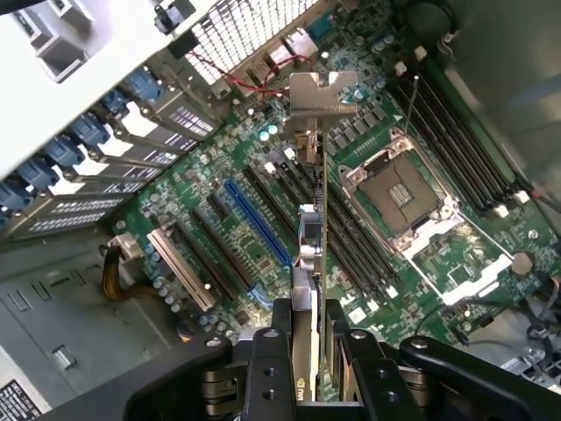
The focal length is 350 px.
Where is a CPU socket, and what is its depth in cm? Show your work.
Position in the image: (396, 184)
Endpoints: (373, 156), (430, 237)
Span in the image = sqrt((430 - 373)**2 + (237 - 156)**2) = 99 px
Actual span ~ 8.5 cm
Depth = focal length * actual span / span in the image = 350 * 8.5 / 99 = 30.1 cm
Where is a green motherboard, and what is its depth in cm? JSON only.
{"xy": [248, 153], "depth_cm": 30.9}
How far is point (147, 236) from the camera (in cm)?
30.5
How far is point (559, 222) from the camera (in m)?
0.287
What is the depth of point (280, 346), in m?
0.101
